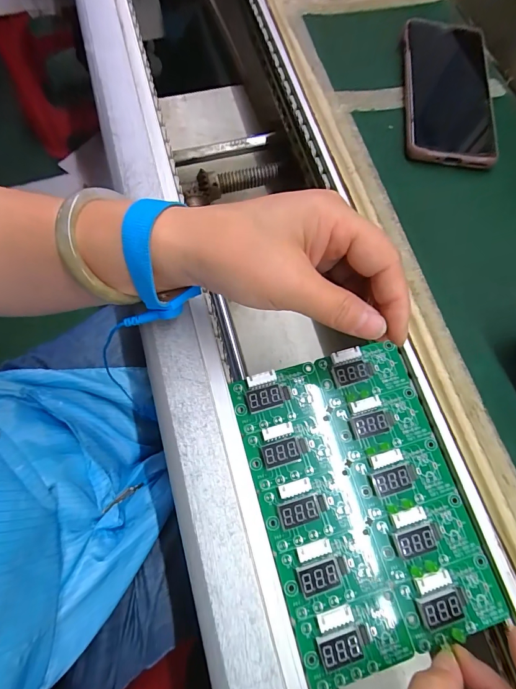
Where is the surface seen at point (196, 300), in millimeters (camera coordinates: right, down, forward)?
(-44, -31, 257)

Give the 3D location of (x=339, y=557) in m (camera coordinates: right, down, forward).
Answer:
(0.049, 0.129, 0.204)

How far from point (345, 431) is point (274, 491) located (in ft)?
0.201

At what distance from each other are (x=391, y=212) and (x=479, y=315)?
0.105 m

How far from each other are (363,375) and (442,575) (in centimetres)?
12.7

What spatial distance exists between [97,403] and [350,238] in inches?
13.85

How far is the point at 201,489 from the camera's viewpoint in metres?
0.206

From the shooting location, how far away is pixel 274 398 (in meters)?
0.230

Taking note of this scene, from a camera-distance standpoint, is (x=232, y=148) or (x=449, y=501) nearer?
(x=449, y=501)

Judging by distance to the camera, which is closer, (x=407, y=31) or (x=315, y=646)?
(x=315, y=646)

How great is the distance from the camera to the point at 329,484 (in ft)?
0.717

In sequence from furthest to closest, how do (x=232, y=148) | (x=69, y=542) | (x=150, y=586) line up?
1. (x=232, y=148)
2. (x=150, y=586)
3. (x=69, y=542)

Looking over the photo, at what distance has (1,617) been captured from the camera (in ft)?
0.627

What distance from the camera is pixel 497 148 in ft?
0.971

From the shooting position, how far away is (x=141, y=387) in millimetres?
424

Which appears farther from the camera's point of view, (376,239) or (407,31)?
(407,31)

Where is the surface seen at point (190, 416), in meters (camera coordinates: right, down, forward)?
(-0.043, 0.046, 0.221)

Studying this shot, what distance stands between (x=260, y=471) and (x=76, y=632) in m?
0.221

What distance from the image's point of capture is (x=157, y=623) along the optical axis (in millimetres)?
323

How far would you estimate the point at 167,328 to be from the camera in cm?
24.2

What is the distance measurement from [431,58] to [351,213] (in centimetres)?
31.3

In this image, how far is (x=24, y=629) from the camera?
208 mm

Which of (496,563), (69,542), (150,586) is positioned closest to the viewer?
(496,563)
